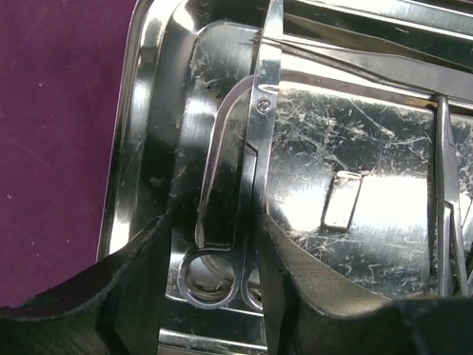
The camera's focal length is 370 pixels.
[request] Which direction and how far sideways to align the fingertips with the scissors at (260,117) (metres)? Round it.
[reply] 0.02 m to the right
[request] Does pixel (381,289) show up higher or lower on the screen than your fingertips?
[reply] lower
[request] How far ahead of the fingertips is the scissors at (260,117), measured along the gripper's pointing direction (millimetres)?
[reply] 27 mm
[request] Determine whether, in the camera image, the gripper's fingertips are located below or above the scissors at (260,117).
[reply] below
